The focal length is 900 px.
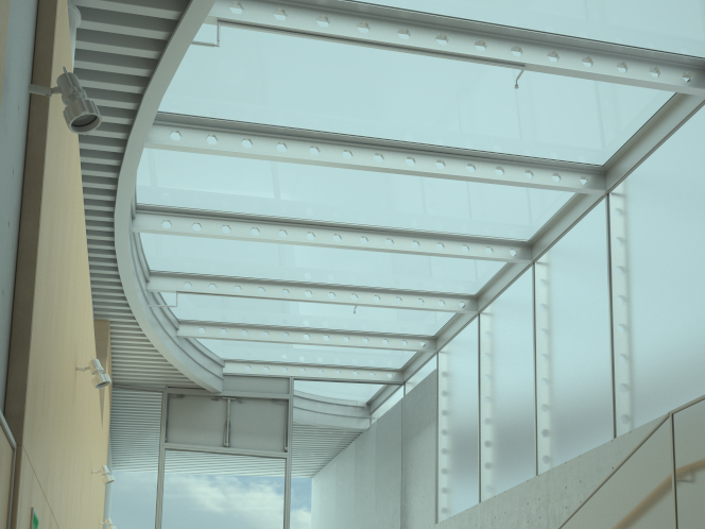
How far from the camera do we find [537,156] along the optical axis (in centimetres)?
919

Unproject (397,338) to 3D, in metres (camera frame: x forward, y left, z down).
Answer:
(13.89, -0.68, 1.09)

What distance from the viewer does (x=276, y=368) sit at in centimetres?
1501

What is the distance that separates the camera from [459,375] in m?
12.8

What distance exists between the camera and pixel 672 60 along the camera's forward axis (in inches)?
309

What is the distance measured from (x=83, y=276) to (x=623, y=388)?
192 inches

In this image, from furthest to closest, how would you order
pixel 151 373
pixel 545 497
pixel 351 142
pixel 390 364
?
pixel 390 364, pixel 151 373, pixel 545 497, pixel 351 142

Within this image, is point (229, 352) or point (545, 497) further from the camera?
point (229, 352)

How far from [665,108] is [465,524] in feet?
18.9

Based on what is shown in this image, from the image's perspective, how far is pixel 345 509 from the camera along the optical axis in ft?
46.9

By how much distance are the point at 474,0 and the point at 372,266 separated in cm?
471

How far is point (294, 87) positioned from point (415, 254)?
10.1ft

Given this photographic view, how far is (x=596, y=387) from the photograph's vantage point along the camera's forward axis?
8.87 m

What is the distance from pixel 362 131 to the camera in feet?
28.6

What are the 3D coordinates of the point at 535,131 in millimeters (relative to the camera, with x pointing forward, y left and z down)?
(8785, -1667, -1155)

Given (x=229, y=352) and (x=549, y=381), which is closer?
(x=549, y=381)

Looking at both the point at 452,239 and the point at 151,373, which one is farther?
the point at 151,373

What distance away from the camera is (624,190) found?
907 centimetres

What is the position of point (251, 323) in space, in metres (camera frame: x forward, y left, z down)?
(13.27, 1.45, 0.84)

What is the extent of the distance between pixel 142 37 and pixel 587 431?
525 centimetres

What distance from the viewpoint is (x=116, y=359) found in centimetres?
1309

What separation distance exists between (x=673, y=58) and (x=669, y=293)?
1.82 metres

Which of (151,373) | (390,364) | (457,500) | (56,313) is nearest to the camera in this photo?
(56,313)
